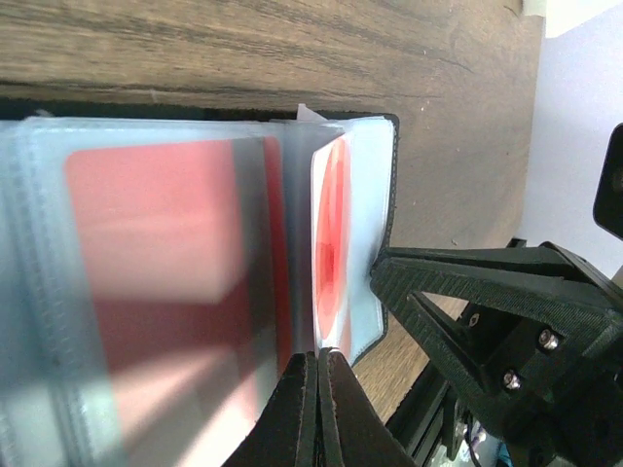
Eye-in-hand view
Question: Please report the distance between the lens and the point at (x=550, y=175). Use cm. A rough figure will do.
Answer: 57

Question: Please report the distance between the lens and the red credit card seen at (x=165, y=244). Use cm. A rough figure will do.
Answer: 7

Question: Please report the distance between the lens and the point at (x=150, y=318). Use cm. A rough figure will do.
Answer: 7

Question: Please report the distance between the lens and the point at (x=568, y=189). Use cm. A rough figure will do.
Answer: 56

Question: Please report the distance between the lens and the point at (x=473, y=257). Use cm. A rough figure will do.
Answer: 16

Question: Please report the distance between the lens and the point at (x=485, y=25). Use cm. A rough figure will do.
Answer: 27

